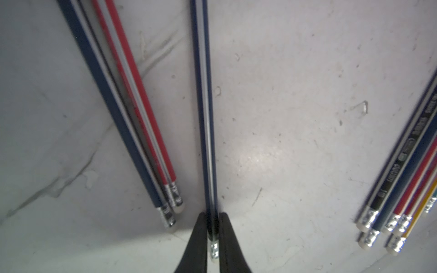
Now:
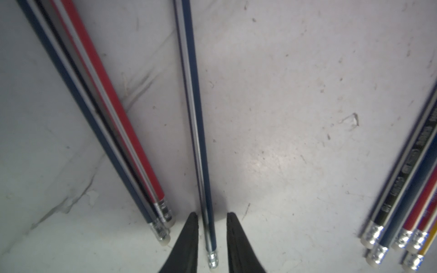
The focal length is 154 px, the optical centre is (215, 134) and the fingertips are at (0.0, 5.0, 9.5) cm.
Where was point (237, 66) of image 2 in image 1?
[264, 40]
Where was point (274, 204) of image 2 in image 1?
[284, 189]
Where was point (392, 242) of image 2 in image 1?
[383, 226]
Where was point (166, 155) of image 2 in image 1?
[182, 132]
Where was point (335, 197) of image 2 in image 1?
[339, 183]
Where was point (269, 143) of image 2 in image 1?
[287, 125]
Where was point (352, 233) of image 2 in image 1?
[349, 219]
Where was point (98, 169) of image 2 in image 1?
[101, 145]
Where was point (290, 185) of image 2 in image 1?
[301, 170]
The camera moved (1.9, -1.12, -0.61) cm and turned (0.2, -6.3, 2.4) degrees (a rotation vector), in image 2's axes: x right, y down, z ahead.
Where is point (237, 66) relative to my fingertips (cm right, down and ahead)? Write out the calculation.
Same point in image 1: (264, 40)
Lens distortion: small
Corrected for the turn = (264, 40) rotated by (-0.2, 6.3, -2.4) degrees = (279, 34)
Disparity in x = 279 - 237 = 42 px
Pixels from centre = 279 - 215 = 64 px
Depth = (focal length * move right - pixels from centre * move ahead) / disparity = (154 * 1.9 - 64 * (-0.61)) / 42 = (292.6 - (-39.04)) / 42 = 331.64 / 42 = 7.9 cm
Right of the camera: about 1.1 cm
Down from the camera: about -3.3 cm
From the fingertips = (right, down, depth) - fingertips = (1.1, -3.3, 7.9) - (0.0, 5.0, 9.5) = (1.1, -8.3, -1.6) cm
Is that point where the fingertips would close? no
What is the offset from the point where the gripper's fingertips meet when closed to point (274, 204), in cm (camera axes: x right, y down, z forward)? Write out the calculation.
Same point in image 1: (284, 189)
Lens distortion: small
Corrected for the turn = (284, 189) rotated by (-0.2, 6.3, -2.4) degrees = (308, 189)
Disparity in x = 308 - 274 = 34 px
Pixels from centre = 308 - 215 = 93 px
Depth = (focal length * move right - pixels from centre * move ahead) / disparity = (154 * 1.9 - 93 * (-0.61)) / 34 = (292.6 - (-56.73)) / 34 = 349.33 / 34 = 10.3 cm
Right of the camera: about 4.0 cm
Down from the camera: about 4.4 cm
From the fingertips = (right, down, depth) - fingertips = (4.0, 4.4, 10.3) - (0.0, 5.0, 9.5) = (4.0, -0.6, 0.8) cm
Is that point where the fingertips would close? maybe
